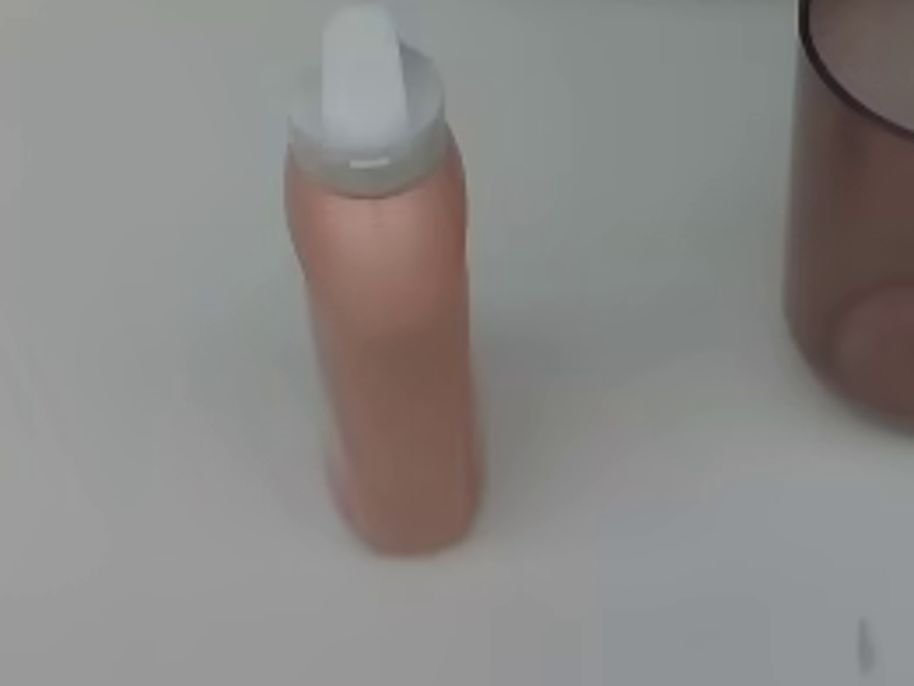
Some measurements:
[request] Before I do anything, I need to know how wide the pink bottle seen at (372,176) is.
[A] 4.2 cm [B] 2.9 cm
[reply] B
[request] The pink bottle seen at (372,176) — depth?
[A] 37.2 cm [B] 9.3 cm [C] 18.6 cm
[reply] A
